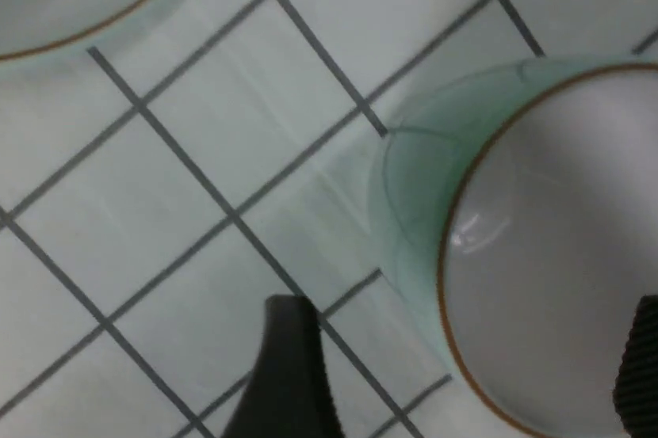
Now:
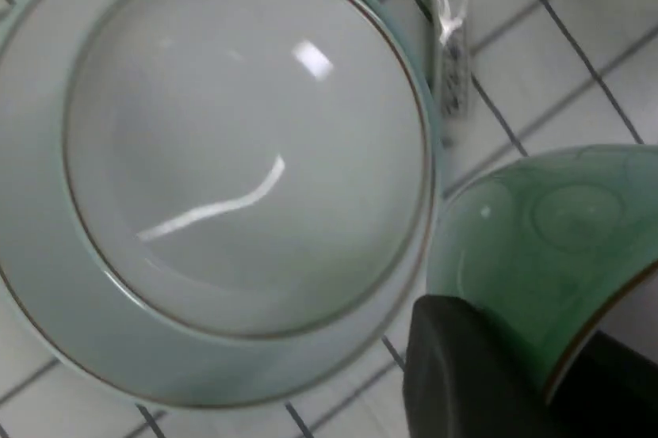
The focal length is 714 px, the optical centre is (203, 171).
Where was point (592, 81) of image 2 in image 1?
out of view
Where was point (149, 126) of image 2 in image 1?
out of view
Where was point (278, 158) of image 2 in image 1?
out of view
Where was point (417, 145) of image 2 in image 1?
out of view
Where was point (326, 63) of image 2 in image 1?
out of view
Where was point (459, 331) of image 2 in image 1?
on the gripper
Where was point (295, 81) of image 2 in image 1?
out of view
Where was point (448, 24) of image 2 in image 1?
out of view
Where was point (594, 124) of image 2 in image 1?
out of view
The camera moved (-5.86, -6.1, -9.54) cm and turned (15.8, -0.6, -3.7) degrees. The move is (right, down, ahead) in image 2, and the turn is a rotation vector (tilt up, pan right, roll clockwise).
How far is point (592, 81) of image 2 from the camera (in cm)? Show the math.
Same point in image 1: out of view, so can't triangulate
Depth ≈ 30.4 cm
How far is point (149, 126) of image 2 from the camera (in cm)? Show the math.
Same point in image 1: out of view, so can't triangulate
Depth ≈ 27.3 cm
